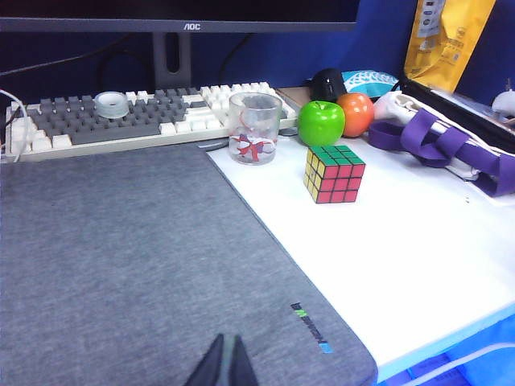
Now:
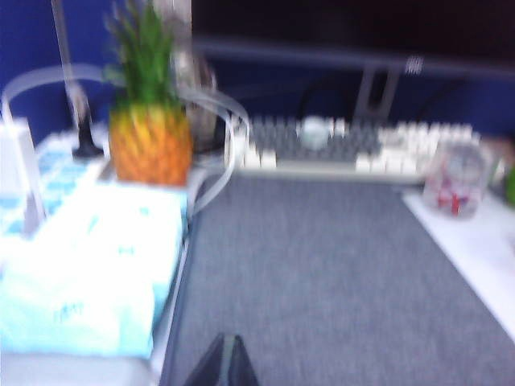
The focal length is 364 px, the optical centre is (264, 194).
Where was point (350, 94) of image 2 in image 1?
[149, 57]
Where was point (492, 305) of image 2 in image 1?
[281, 231]
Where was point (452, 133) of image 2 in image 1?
[253, 86]
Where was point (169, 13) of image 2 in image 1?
out of view
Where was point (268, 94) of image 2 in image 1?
[54, 65]
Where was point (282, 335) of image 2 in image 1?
[68, 316]
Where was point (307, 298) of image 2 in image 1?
[100, 272]
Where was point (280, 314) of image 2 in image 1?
[67, 295]
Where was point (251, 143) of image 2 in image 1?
[37, 124]
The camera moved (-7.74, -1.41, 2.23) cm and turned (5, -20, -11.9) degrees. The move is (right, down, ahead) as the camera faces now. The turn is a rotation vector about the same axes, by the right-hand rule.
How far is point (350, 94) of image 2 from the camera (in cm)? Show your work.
Same point in image 1: (149, 57)
Lens distortion: small
Corrected for the turn = (149, 57) rotated by (-5, 20, 11.9) degrees = (306, 90)
Parallax in x = 306 − 350 = -44 px
Pixels from centre = 306 − 264 = 42 px
Depth = (focal length × move right − pixels from centre × move ahead) ÷ parallax = (364 × (-7.74) − 42 × 2.23) ÷ (-44) = (-2817.36 − 93.66) ÷ (-44) = -2911.02 ÷ (-44) = 66.2 cm
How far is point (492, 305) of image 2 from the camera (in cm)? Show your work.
Same point in image 1: (281, 231)
Lens distortion: small
Corrected for the turn = (281, 231) rotated by (-5, 20, 11.9) degrees = (404, 285)
Parallax in x = 404 − 492 = -88 px
Pixels from centre = 404 − 264 = 140 px
Depth = (focal length × move right − pixels from centre × move ahead) ÷ parallax = (364 × (-7.74) − 140 × 2.23) ÷ (-88) = (-2817.36 − 312.2) ÷ (-88) = -3129.56 ÷ (-88) = 35.6 cm
